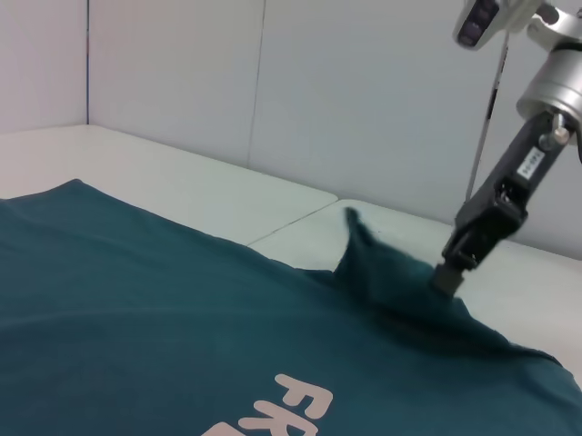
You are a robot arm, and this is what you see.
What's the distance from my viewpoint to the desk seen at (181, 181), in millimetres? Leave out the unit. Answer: 878
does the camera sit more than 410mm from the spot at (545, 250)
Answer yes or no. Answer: yes
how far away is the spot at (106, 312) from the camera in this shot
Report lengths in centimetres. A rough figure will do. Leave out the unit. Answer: 49
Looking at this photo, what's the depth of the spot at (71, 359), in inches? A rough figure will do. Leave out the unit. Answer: 17
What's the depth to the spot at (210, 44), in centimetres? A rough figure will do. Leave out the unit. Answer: 98
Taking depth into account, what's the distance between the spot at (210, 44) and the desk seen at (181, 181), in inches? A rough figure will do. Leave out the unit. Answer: 11
